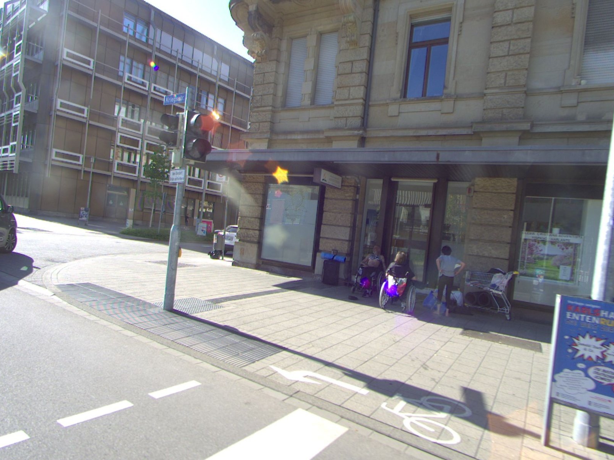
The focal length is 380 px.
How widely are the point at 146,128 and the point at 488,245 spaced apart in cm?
3685

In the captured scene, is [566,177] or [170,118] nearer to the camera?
[170,118]

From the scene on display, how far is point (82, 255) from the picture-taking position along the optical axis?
40.7 feet

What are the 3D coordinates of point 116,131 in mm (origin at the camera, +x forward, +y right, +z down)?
(35984, -17622, -8782)

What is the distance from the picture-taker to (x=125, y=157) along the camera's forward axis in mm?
39996

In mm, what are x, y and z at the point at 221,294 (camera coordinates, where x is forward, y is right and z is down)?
(7973, -1796, 1304)

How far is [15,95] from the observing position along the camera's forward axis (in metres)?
33.6

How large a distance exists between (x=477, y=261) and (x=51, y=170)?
35.9m

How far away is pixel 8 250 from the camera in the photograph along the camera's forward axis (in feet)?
34.6

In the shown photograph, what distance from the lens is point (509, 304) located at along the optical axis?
8.69 meters

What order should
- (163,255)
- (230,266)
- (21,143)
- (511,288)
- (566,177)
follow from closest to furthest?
(566,177) → (511,288) → (230,266) → (163,255) → (21,143)

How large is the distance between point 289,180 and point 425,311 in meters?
5.81

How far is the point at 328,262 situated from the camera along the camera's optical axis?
1066cm

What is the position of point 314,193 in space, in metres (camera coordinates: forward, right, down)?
(15.33, 0.33, -1.41)

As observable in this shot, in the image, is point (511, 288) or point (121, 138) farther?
point (121, 138)

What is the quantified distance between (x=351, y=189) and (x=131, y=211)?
3355 centimetres

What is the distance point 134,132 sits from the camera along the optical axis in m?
37.3

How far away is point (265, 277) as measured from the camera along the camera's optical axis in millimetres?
10780

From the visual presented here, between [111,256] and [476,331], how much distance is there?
11.6 m

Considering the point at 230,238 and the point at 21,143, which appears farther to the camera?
the point at 21,143

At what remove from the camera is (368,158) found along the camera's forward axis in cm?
878

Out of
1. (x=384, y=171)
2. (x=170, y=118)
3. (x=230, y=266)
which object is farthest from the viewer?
(x=230, y=266)

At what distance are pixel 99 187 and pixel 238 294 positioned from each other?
33765mm
